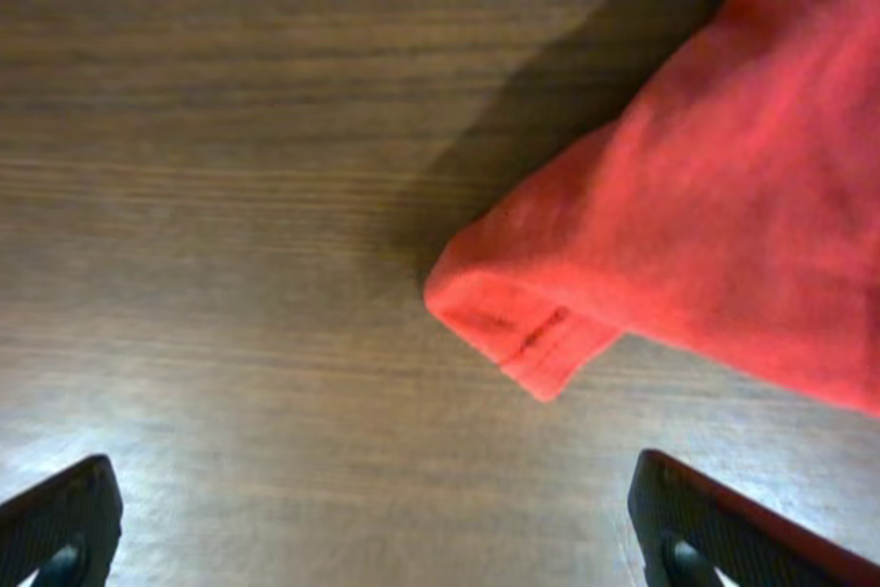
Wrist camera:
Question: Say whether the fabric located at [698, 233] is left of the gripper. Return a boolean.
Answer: false

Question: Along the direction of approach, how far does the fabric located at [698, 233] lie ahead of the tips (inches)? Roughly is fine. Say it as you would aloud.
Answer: two inches

